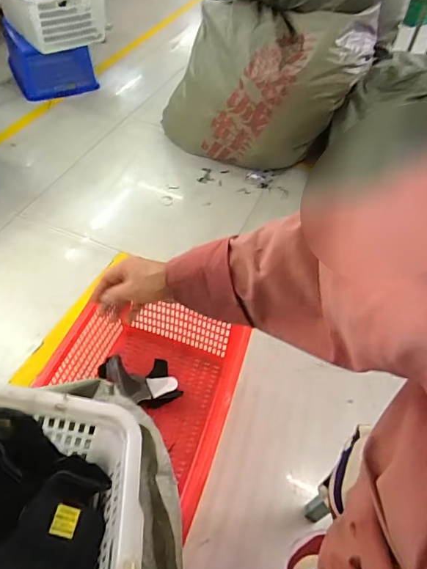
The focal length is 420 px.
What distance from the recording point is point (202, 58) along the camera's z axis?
153.7 cm

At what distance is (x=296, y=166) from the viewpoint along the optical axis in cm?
180.0

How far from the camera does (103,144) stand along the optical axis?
5.710 feet

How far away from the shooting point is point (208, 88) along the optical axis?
1.566 metres

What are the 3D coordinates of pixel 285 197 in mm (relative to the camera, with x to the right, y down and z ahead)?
(292, -355, 1702)

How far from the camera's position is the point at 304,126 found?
1547 mm

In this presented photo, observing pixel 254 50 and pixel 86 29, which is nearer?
pixel 254 50

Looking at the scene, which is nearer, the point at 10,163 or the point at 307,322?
the point at 307,322

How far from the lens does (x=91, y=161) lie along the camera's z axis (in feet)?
5.516

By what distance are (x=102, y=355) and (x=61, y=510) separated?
602 millimetres

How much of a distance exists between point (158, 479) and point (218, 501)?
0.501 metres

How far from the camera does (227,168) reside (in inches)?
68.35

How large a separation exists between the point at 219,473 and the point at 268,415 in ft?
0.627

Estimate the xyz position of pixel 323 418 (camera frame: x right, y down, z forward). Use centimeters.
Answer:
(28.8, 34.9, 114.0)

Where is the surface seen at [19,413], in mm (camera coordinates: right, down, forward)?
(-247, 164, 530)

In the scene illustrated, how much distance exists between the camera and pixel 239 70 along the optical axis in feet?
4.569

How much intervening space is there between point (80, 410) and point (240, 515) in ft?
2.116

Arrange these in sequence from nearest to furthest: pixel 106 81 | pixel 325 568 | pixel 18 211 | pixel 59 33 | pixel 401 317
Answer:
pixel 401 317 → pixel 325 568 → pixel 18 211 → pixel 59 33 → pixel 106 81

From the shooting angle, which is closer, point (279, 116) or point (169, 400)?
point (169, 400)

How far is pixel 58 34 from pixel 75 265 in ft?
3.765

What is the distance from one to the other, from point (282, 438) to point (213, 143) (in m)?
1.085

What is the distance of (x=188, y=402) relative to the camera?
3.725 ft

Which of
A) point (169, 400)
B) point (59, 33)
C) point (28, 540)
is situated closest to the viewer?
point (28, 540)
